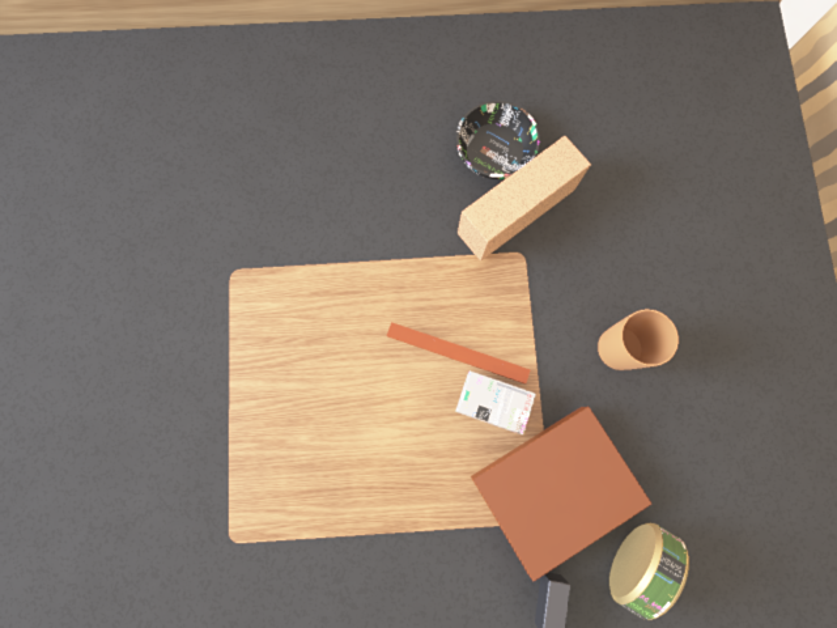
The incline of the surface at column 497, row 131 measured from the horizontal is 1 deg.
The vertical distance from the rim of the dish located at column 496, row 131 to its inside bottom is 3cm.
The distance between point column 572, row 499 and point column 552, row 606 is 10cm.
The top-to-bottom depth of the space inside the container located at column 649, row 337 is 8cm.
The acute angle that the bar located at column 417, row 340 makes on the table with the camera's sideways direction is 19 deg.
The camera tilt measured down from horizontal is 79 deg.
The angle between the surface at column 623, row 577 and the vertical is 0 deg.
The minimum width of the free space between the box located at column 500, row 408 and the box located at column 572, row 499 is 1cm.
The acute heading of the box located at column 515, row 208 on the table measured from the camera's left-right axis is 38 deg.
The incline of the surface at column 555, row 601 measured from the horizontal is 1 deg.
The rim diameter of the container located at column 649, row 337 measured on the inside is 5cm.
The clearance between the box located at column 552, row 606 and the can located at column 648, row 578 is 4cm.
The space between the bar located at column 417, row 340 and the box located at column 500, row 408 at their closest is 1cm.
